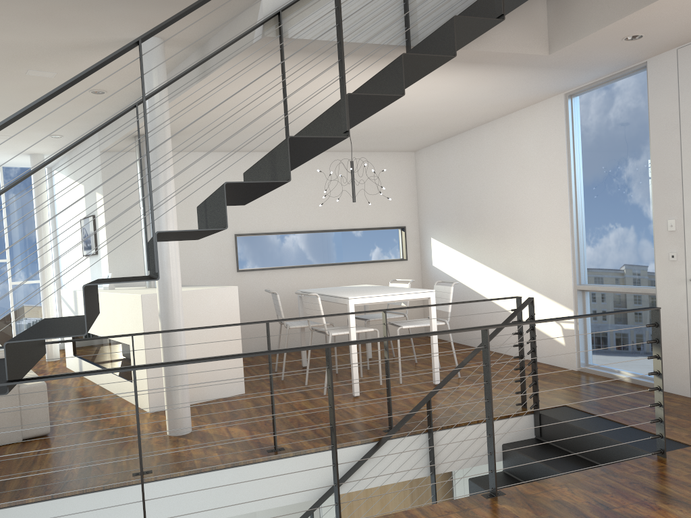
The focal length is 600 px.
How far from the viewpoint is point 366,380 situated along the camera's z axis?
4.90 meters

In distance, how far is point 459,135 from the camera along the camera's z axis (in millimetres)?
6150

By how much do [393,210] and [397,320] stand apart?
4.26ft

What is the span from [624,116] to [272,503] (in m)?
3.48

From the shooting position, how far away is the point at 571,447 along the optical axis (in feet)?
11.2

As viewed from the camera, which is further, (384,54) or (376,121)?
(376,121)

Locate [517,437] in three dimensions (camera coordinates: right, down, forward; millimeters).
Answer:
(1057, 1002, 3681)

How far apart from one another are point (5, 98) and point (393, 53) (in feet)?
10.3

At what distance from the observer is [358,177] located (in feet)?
22.6

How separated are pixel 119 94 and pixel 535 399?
3819 millimetres

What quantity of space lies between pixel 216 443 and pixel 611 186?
129 inches

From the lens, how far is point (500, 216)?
5.58 m

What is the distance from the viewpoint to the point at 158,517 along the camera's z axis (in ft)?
9.73

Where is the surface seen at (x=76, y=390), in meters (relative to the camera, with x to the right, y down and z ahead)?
(-2.33, 1.01, 5.17)

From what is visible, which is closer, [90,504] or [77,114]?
[90,504]

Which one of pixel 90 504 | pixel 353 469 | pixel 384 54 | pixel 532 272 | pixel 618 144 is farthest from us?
pixel 532 272

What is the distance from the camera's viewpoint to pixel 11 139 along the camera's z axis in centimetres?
609

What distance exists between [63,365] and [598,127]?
5.80 metres

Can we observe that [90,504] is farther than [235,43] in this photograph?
No

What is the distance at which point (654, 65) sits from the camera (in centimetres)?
388

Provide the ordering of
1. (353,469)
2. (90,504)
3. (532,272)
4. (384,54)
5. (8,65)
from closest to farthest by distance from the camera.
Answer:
(90,504) → (353,469) → (384,54) → (8,65) → (532,272)

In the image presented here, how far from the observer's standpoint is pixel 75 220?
6992 mm

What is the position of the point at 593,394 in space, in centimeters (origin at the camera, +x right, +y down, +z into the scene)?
(167, 80, 402)
